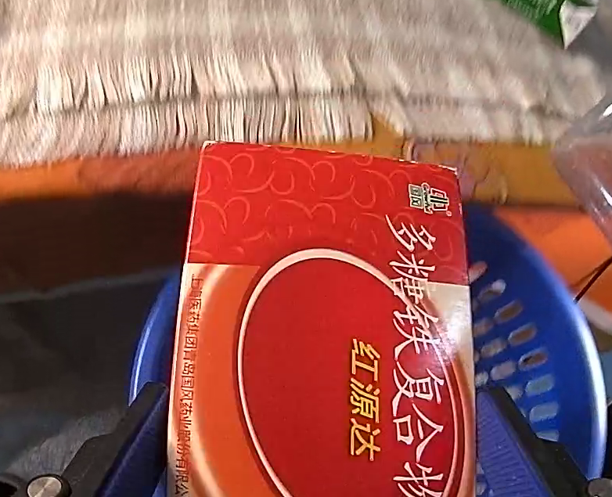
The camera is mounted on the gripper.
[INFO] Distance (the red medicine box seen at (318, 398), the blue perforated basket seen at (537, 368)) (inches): 9
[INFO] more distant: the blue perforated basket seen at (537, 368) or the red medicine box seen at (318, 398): blue perforated basket
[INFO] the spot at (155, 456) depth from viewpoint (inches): 4
